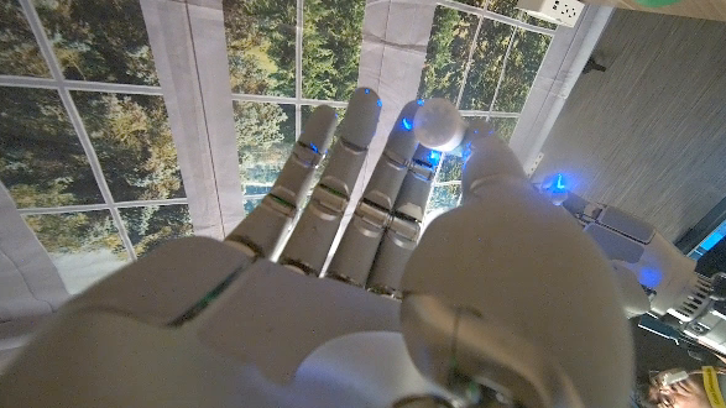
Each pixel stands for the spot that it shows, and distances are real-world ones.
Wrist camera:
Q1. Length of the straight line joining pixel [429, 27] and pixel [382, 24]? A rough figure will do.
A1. Straight line: 11 centimetres.

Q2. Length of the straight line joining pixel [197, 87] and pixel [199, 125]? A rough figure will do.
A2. Straight line: 6 centimetres.

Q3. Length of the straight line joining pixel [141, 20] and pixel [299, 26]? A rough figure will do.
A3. Straight line: 22 centimetres.

